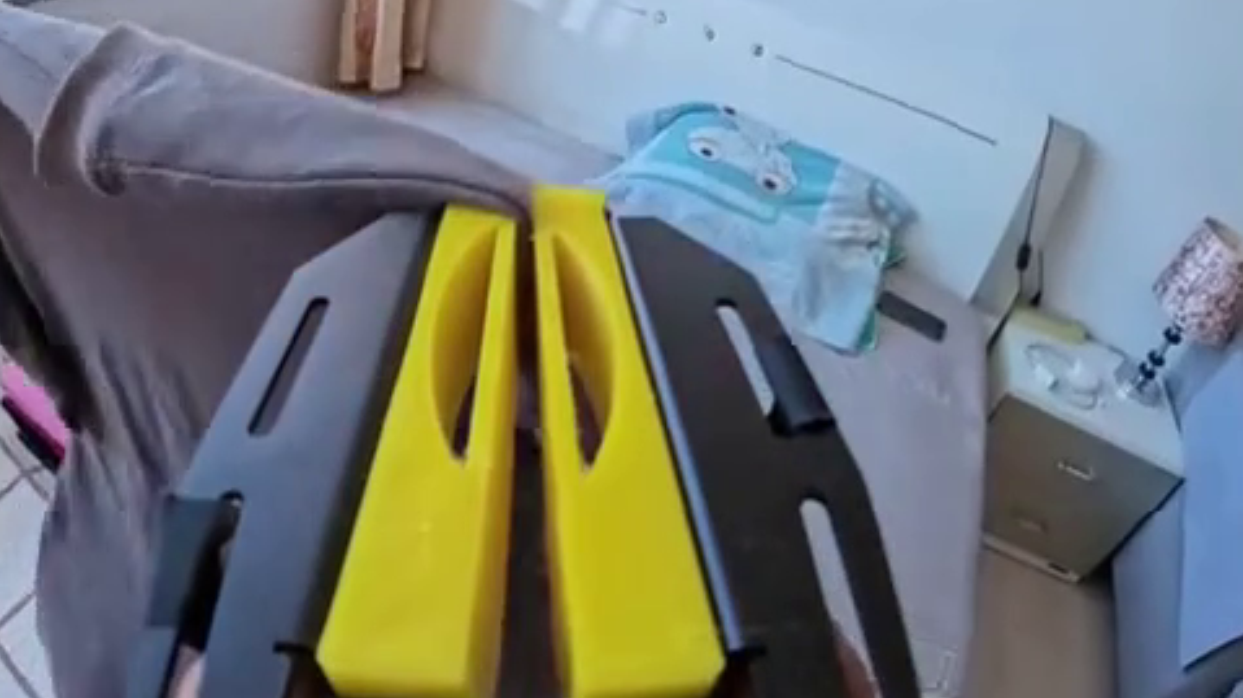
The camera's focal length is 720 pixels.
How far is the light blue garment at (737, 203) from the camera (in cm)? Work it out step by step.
Physical size ≈ 80.3 cm
Edges: (628, 149), (884, 277)
Apparent size = sqrt((884 - 628)^2 + (277 - 149)^2) = 286 px
Distance = focal length * physical size / apparent size = 720 * 80.3 / 286 = 202.2 cm
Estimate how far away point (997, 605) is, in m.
1.827
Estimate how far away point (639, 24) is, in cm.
222.2
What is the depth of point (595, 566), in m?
0.068
